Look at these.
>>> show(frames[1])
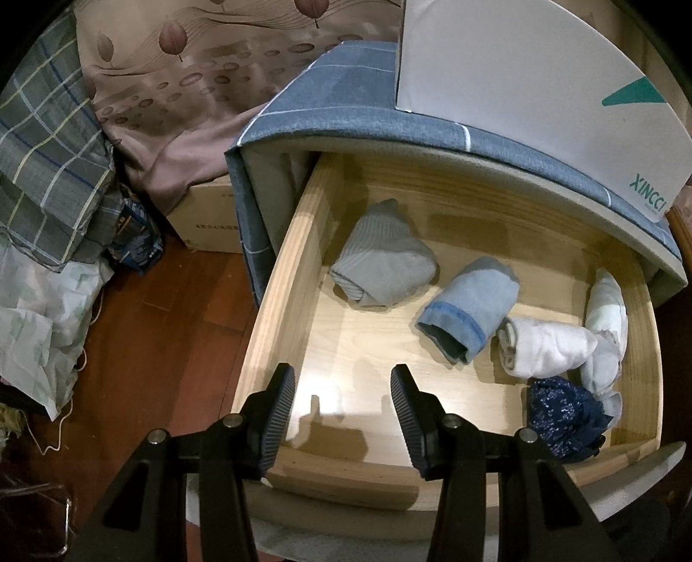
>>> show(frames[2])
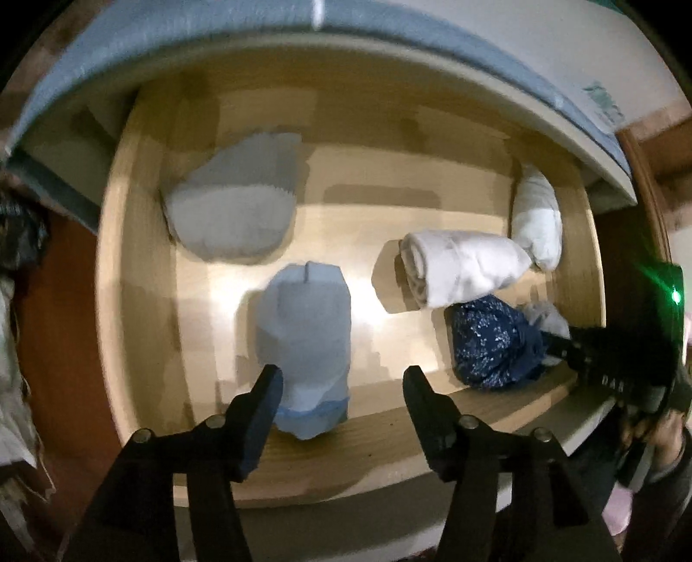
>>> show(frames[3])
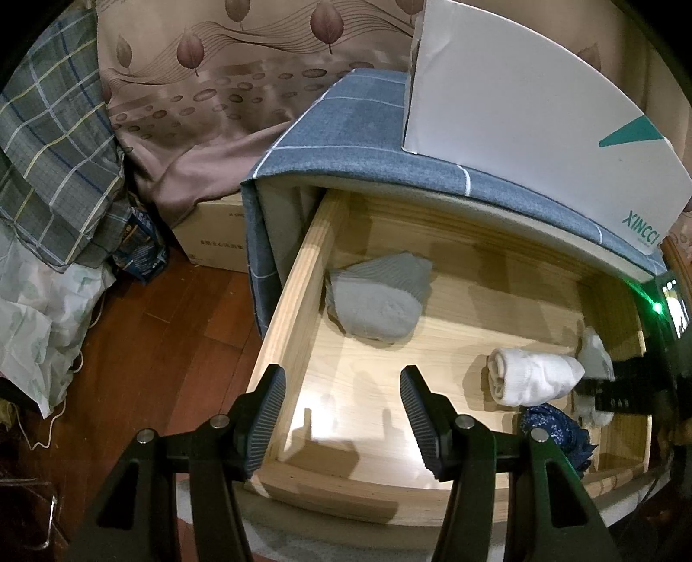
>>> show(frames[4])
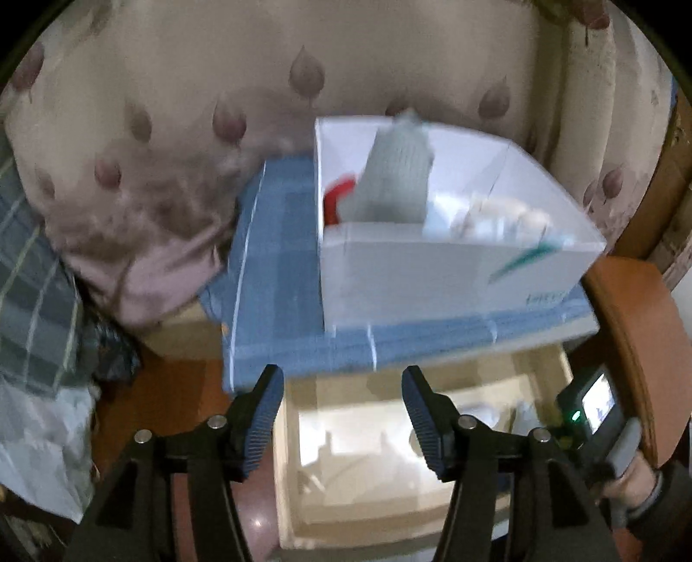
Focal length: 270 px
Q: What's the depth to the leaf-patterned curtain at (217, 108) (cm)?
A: Somewhere near 30.1 centimetres.
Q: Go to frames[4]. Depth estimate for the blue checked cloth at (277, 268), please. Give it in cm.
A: Approximately 27.7 centimetres.
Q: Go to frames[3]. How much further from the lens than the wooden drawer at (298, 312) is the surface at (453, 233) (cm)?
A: Roughly 12.6 centimetres farther from the camera.
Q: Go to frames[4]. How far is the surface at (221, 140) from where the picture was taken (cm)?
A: Approximately 35.4 centimetres.
